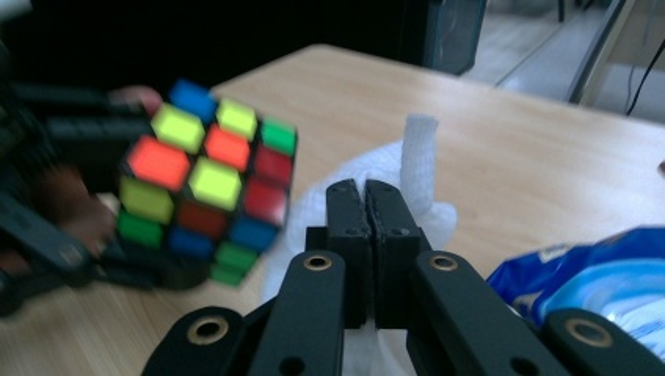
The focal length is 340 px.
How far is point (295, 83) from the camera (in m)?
0.516
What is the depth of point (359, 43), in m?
1.365
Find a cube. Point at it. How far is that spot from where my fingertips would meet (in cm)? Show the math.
Where the fingertips would meet: pixel (358, 207), depth: about 11.2 cm
Cube: pixel (206, 177), depth: about 12.2 cm
Ahead = object depth - fingertip depth = 12.2 - 11.2 = 1.0 cm
Right of the fingertips: about -5.4 cm
Down from the fingertips: about -1.0 cm
Total distance = sqrt(ahead^2 + right^2 + down^2) = sqrt(1.0^2 + (-5.4)^2 + (-1.0)^2) = 5.6 cm
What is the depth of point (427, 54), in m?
1.432
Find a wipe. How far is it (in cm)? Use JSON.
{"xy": [414, 155], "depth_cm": 12.7}
